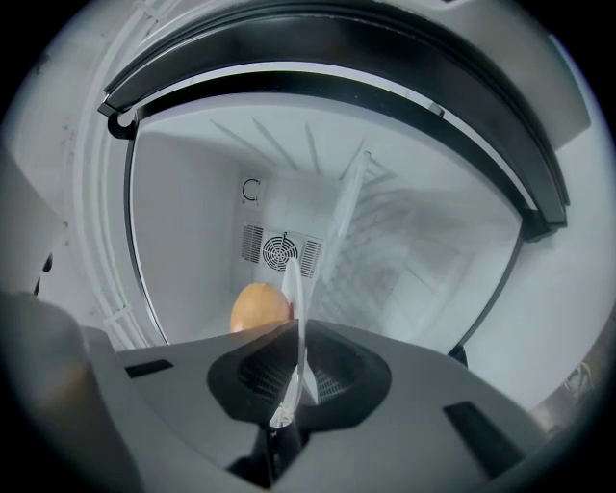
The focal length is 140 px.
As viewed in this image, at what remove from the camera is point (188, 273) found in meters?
0.223

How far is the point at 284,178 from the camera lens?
273 mm

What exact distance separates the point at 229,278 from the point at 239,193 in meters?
0.225

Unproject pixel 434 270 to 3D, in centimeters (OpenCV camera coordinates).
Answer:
(19.6, 3.4, 17.9)

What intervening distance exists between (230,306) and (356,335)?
36.9 centimetres

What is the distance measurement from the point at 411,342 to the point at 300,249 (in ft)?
0.868

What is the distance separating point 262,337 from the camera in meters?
0.078

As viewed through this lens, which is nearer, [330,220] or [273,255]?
[330,220]

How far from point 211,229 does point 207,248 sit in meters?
0.040

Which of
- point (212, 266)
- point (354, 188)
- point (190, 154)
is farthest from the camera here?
point (212, 266)

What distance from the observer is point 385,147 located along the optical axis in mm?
87

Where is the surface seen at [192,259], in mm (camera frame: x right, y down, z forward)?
(-207, 22, 229)

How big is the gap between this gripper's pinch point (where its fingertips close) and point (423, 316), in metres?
0.201

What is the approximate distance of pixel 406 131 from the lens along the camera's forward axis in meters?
0.064

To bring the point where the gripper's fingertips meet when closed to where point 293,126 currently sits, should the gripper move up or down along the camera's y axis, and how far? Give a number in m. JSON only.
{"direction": "up", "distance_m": 0.145}

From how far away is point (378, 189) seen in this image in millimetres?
205

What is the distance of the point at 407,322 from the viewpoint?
0.201 meters

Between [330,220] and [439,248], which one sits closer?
[439,248]

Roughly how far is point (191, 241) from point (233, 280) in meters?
0.182

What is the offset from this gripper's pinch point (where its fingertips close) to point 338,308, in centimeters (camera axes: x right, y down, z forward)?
(8.9, 10.0, 24.1)

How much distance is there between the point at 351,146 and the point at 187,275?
0.311m

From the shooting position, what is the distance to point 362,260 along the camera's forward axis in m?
0.304

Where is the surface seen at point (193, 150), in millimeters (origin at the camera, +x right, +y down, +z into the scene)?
(-158, -138, 154)

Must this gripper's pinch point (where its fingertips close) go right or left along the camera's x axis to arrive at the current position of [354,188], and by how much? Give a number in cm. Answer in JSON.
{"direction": "right", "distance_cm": 4.8}

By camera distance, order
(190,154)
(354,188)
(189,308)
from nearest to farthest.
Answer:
(354,188)
(190,154)
(189,308)

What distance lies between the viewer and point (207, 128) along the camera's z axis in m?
0.102
